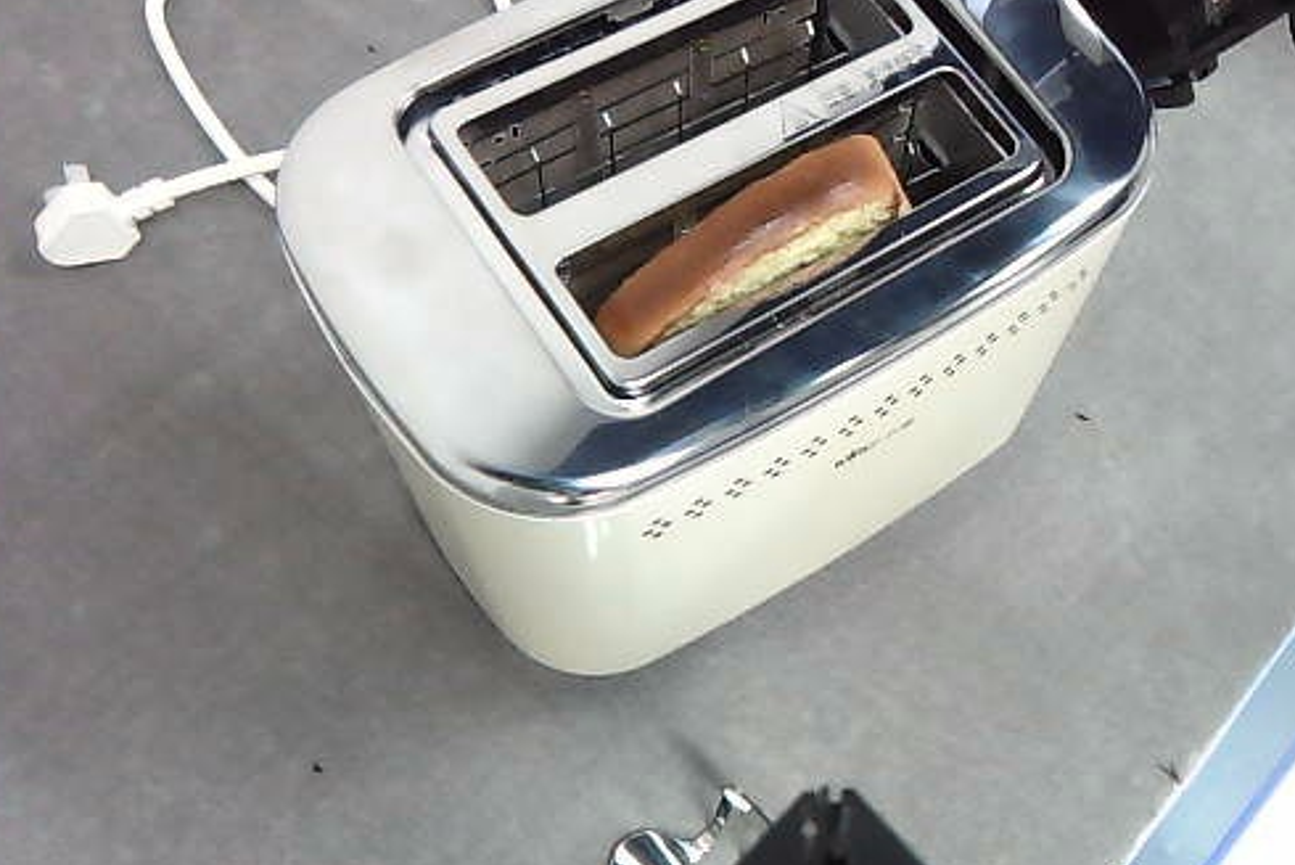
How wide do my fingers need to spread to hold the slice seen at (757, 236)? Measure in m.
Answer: About 0.027 m
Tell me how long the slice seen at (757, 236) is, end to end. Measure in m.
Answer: About 0.092 m
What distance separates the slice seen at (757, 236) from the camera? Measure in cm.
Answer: About 31.2 cm
